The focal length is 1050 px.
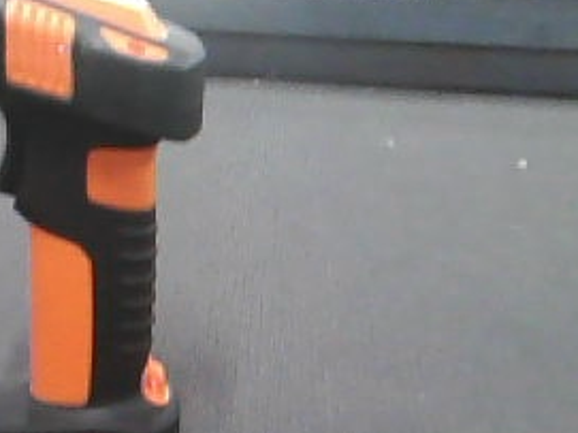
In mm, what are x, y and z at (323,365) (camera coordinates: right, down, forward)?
(15, 67, 474)

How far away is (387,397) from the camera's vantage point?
17.83 inches

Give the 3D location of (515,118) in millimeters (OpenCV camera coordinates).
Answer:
(181, -79, 899)

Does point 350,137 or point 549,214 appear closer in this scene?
point 549,214

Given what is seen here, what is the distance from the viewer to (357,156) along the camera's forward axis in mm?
773

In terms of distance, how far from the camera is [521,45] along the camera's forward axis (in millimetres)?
962

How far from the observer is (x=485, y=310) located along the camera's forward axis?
0.546 m

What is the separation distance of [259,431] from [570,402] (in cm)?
13.7

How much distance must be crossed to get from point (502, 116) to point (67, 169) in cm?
61.9

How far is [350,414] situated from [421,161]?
0.363 m

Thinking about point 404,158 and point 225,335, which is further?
point 404,158

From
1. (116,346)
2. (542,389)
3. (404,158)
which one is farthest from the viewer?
(404,158)

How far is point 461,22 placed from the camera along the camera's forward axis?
3.142ft

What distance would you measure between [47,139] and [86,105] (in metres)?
0.024

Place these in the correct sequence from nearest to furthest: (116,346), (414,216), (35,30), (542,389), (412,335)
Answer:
(35,30)
(116,346)
(542,389)
(412,335)
(414,216)

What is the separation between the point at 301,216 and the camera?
65.1cm

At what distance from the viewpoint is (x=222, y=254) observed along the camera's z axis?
584 millimetres

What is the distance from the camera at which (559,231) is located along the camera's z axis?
0.659 m

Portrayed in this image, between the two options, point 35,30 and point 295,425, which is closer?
point 35,30

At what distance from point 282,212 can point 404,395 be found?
0.221m

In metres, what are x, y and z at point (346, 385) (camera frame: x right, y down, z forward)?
(0.024, 0.073, 0.461)

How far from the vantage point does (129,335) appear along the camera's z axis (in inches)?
14.41

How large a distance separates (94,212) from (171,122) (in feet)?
0.143
